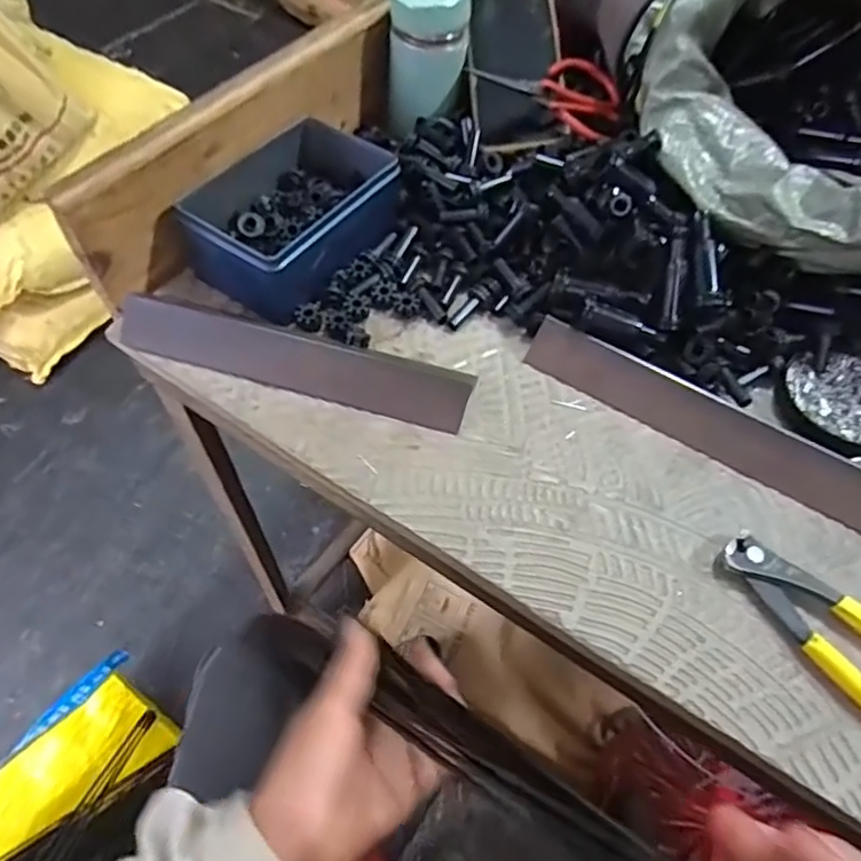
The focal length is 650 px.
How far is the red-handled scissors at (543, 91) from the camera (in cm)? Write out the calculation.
Edges: (472, 67), (597, 141)
Actual span across the view ≈ 11.6 cm
Span in pixels = √((597 − 472)² + (141 − 67)²) = 145 px
Distance from the camera = focal length × actual span / span in pixels = 650 × 11.6 / 145 = 52.0 cm
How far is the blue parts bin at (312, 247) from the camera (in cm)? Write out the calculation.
Edges: (210, 286), (371, 143)
Actual span across the view ≈ 16.0 cm
Span in pixels = √((371 − 210)² + (286 − 143)²) = 215 px
Distance from the camera = focal length × actual span / span in pixels = 650 × 16.0 / 215 = 48.4 cm
